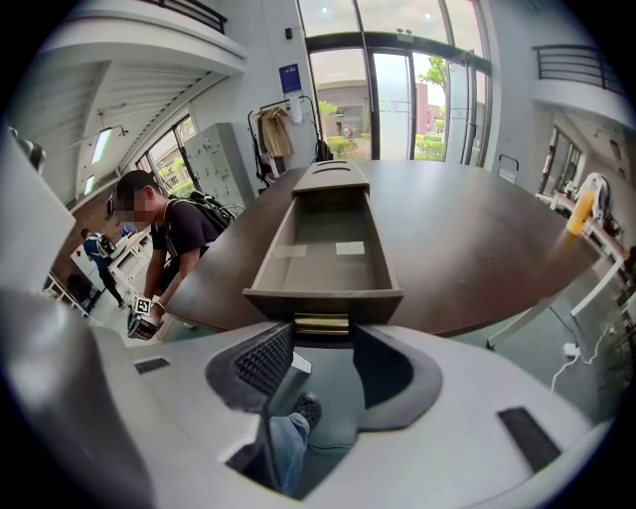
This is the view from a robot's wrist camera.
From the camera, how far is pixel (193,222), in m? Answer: ~0.547 m.
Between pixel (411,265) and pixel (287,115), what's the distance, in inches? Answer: ~107.4 in.
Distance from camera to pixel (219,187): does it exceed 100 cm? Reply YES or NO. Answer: YES.
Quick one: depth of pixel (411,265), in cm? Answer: ~15.8 cm.
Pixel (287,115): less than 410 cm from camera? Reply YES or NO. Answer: YES.
